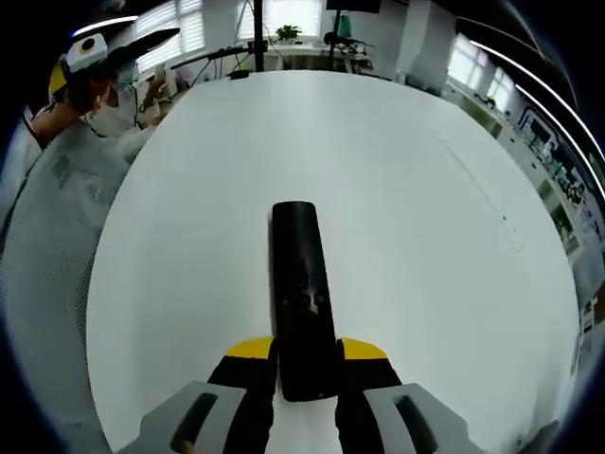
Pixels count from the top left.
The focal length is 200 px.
From the lens, the slim black remote control seen at <302, 292> is about 4.8 inches away.
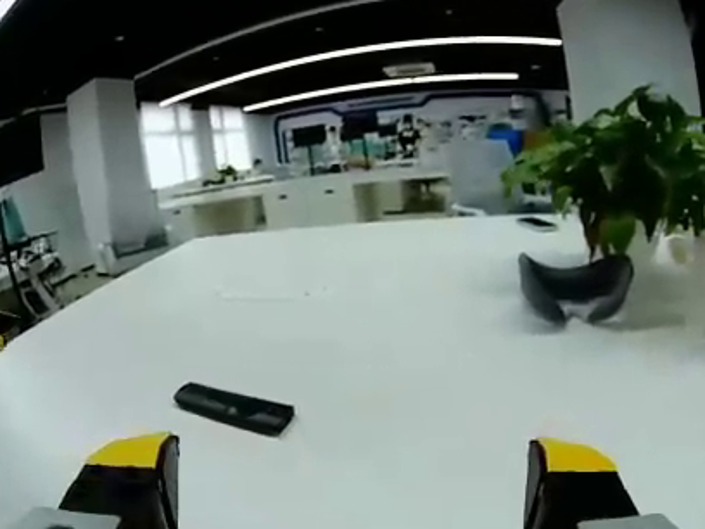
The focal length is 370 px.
From the lens, point <57, 365> is about 18.0 inches away.
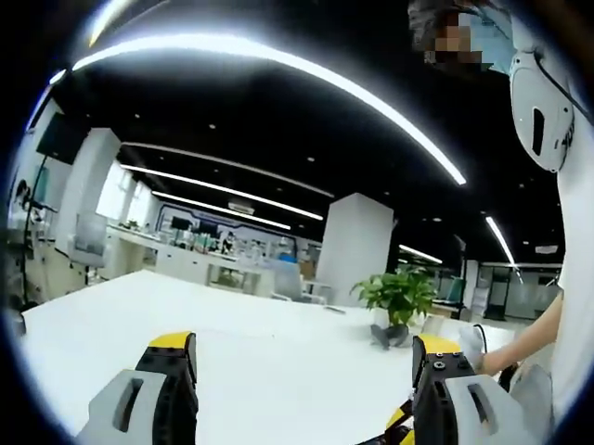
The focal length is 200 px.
From the lens, the potted plant seen at <399, 298> is about 27.5 inches away.
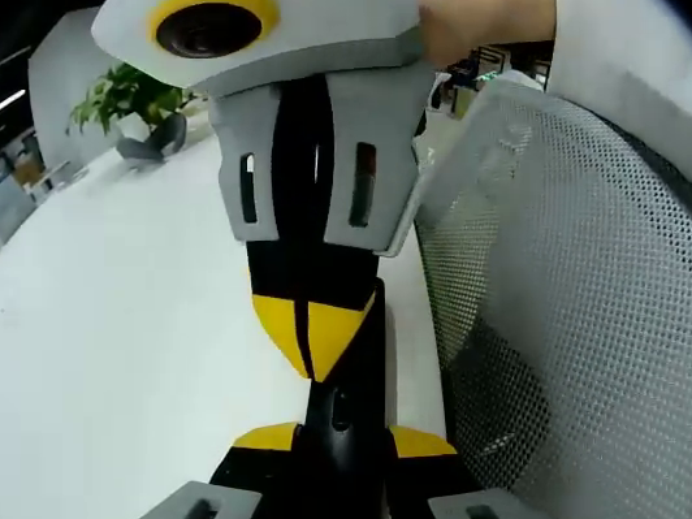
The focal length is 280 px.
From the lens, the black remote control seen at <354, 436> is about 3.9 inches away.
